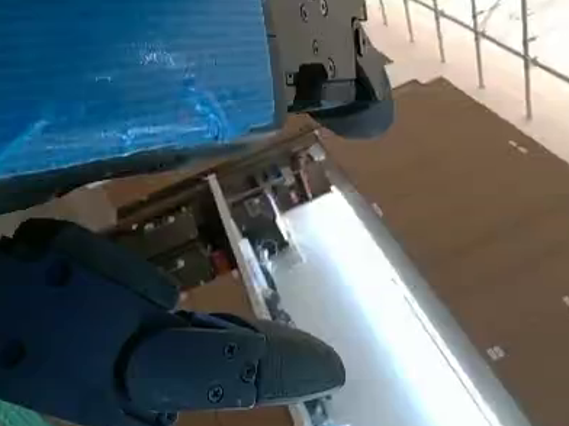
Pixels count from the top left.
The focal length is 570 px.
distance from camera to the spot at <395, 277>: 241 centimeters
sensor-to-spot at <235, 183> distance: 335 centimeters
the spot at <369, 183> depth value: 283 centimeters
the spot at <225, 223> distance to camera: 291 centimeters
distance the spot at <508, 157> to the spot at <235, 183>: 150 centimeters
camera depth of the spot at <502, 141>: 271 centimeters
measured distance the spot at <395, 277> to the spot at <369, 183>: 59 centimeters
